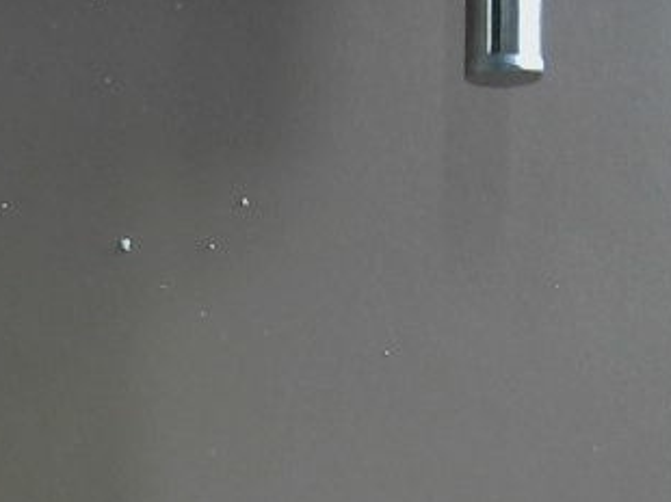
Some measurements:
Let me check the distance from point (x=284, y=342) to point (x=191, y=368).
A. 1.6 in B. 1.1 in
B.
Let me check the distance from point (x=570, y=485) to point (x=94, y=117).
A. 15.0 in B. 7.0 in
B.
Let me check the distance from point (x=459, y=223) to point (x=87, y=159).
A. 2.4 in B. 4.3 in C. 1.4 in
B.
